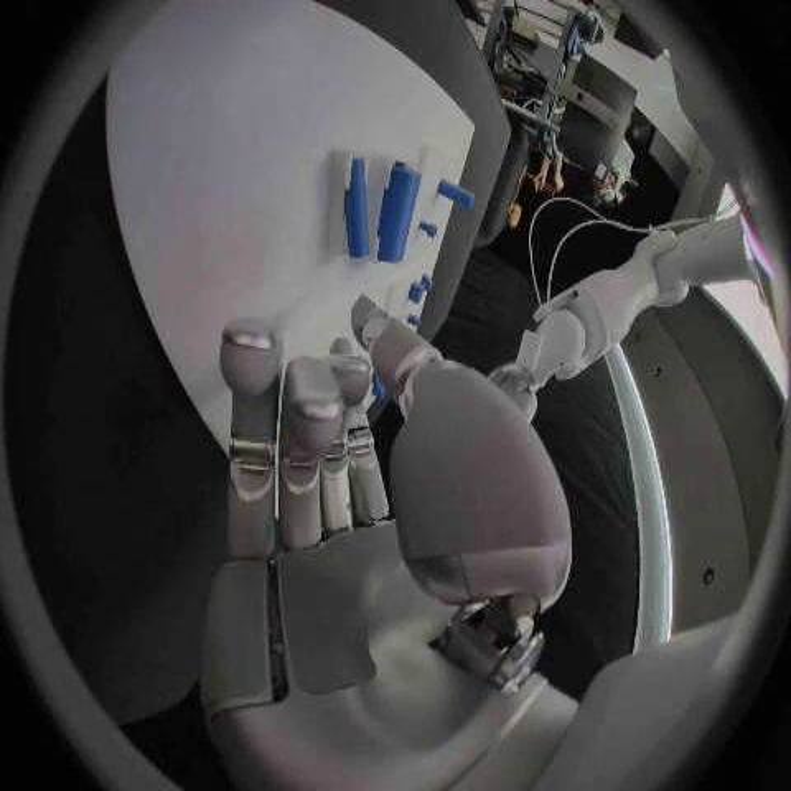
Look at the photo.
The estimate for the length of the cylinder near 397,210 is 6.2 cm.
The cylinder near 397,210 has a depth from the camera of 14.0 cm.
